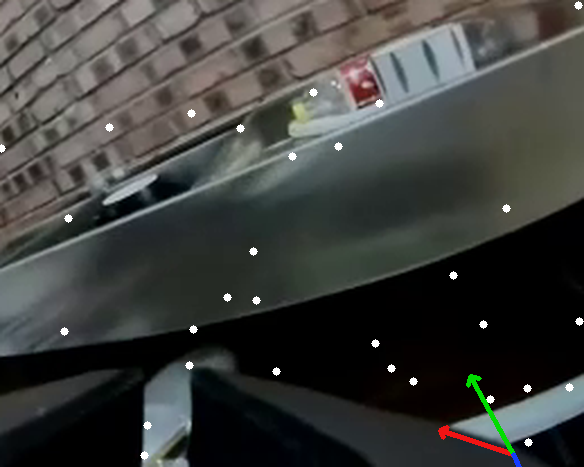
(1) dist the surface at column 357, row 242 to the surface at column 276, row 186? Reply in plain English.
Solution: 1.9 inches or so.
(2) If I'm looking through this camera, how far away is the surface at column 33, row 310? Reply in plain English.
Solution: 7.7 inches from the camera.
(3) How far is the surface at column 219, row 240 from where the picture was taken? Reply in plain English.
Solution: About 6.7 inches from the camera.
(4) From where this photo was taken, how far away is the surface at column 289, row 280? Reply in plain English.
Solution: Estimated at 7.1 inches.
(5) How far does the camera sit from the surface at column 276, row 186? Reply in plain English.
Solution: Estimated at 6.2 inches.
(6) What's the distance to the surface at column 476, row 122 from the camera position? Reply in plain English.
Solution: Its depth is about 5.9 inches.
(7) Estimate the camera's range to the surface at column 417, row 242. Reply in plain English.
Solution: It's about 6.8 inches away.
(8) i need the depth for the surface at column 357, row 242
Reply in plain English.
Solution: I'd say 6.7 inches.
